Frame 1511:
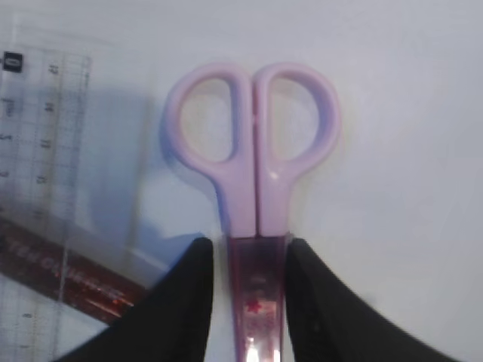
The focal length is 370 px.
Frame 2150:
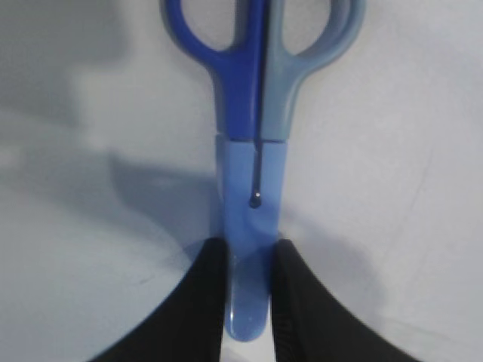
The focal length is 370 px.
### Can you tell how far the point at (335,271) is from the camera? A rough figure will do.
Looks like 123 millimetres.

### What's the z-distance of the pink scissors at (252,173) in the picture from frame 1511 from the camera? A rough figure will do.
Roughly 102 millimetres.

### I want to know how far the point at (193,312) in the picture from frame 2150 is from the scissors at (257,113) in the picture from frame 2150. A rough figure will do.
It's about 53 millimetres.

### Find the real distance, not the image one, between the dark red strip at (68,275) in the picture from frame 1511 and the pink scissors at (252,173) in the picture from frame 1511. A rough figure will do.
Best guess: 55 millimetres.

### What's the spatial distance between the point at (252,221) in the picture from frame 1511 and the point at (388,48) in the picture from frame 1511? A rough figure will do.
~62 millimetres

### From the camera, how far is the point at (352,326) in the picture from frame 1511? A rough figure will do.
Approximately 73 millimetres.

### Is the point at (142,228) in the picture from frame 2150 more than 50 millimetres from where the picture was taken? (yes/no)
Yes.

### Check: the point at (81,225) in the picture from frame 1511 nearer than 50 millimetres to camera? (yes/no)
No.

